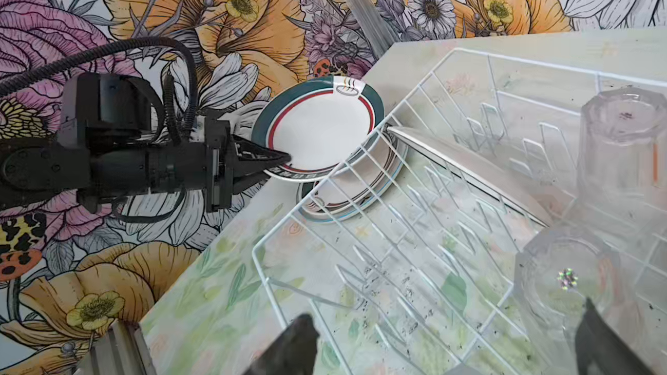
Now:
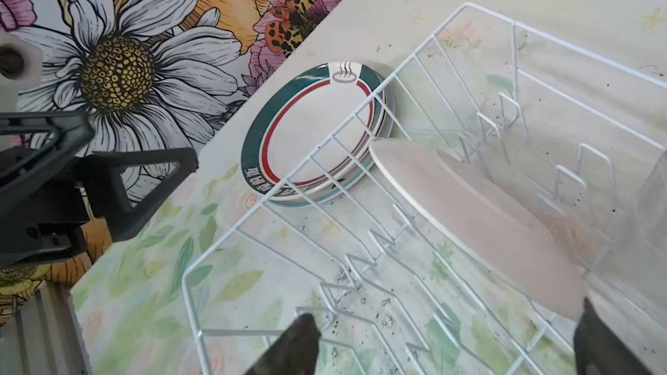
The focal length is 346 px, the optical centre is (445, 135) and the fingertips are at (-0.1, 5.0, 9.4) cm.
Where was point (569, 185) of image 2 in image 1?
[544, 171]
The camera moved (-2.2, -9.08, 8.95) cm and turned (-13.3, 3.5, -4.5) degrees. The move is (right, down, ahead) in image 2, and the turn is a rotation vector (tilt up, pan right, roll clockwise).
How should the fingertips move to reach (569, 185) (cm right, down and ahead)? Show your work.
Same point in image 1: (544, 171)
Lens distortion: small
Without the rotation = (544, 171) rotated by (13.3, -3.5, 4.5) degrees = (522, 97)
Shift in y = 97 - 185 = -88 px
Pixels from centre = 97 - 135 = -38 px
Depth = (focal length * move down - pixels from centre * move ahead) / shift = (346 * (-9.08) - (-38) * 8.95) / (-88) = (-3141.68 - (-340.1)) / (-88) = -2801.58 / (-88) = 31.8 cm
Right of the camera ≈ 11.4 cm
Down from the camera ≈ 4.4 cm
Offset = (right, down, depth) - fingertips = (11.4, 4.4, 31.8) - (-0.1, 5.0, 9.4) = (11.5, -0.6, 22.4) cm
Would the fingertips close on that exact spot? no
